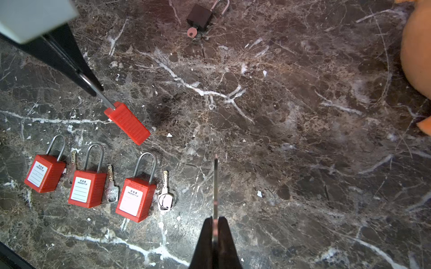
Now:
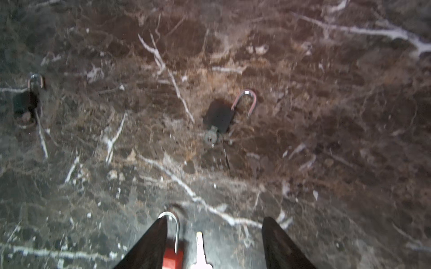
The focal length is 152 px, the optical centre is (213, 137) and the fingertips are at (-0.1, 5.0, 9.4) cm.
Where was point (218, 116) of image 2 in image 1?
[198, 14]
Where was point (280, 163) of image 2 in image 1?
[242, 52]
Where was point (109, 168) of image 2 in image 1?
[111, 59]
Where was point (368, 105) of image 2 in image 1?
[312, 10]
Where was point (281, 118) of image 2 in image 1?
[247, 20]
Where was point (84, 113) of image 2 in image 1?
[93, 19]
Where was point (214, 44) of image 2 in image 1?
out of view
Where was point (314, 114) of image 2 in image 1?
[272, 17]
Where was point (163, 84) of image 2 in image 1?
out of view
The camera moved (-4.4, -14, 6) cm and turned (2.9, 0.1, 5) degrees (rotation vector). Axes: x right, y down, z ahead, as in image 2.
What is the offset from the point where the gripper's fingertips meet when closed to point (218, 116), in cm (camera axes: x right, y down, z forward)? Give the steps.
Match in image 1: (198, 14)
Lens distortion: small, but non-square pixels can throw off triangulation
Depth by eye ≈ 18.6 cm
Right of the camera = (x - centre x) × depth / focal length = (218 - 213) × 18.6 / 152 = 0.6 cm
Down from the camera = (y - centre y) × depth / focal length = (116 - 137) × 18.6 / 152 = -2.6 cm
Offset = (right, down, depth) - fingertips = (0.6, -2.6, 18.6) - (-0.1, 5.0, 9.4) = (0.7, -7.6, 9.2) cm
Between the fingers? no
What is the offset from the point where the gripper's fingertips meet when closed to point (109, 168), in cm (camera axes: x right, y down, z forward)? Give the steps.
Match in image 1: (111, 59)
Lens distortion: small, but non-square pixels can throw off triangulation
Depth by eye ≈ 21.4 cm
Right of the camera ≈ -14.6 cm
Down from the camera ≈ 3.9 cm
Offset = (right, down, depth) - fingertips = (-14.6, 3.9, 21.4) - (-0.1, 5.0, 9.4) = (-14.5, -1.1, 12.0) cm
Between the fingers? no
